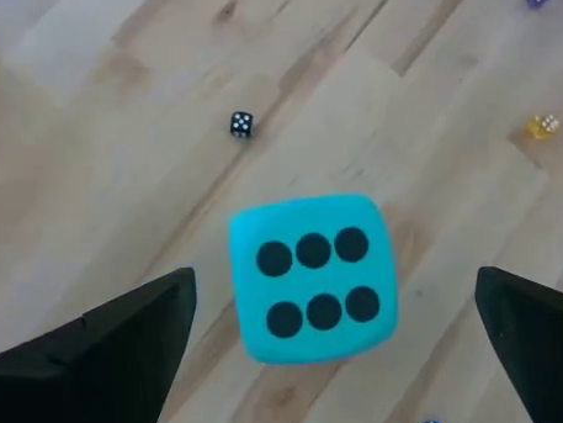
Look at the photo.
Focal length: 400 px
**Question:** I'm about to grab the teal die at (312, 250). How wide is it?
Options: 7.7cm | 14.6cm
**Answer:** 7.7cm

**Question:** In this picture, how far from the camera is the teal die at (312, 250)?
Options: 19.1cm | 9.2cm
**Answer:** 19.1cm

